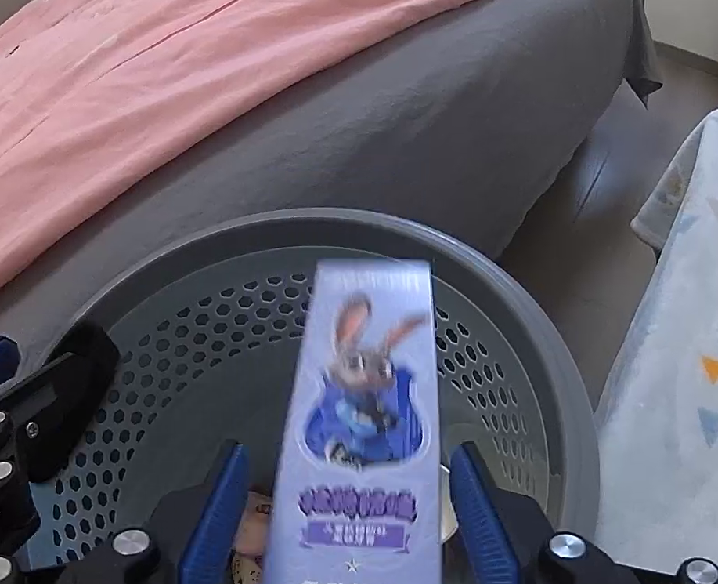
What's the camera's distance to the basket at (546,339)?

Close to 17.3cm.

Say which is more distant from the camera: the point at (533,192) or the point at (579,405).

The point at (533,192) is farther.

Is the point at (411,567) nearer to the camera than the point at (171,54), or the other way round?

The point at (411,567) is closer to the camera.

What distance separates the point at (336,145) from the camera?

Approximately 33.1cm.

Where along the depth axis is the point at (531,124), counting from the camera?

That's 52.6cm.

